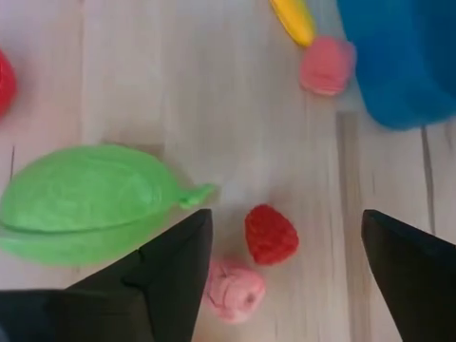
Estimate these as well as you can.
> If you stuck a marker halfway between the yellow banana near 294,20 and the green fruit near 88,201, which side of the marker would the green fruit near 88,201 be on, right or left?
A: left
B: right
A
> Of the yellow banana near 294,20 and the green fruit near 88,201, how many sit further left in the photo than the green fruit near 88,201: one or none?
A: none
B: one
A
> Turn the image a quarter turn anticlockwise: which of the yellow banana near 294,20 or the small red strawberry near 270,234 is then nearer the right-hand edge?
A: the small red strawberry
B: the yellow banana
A
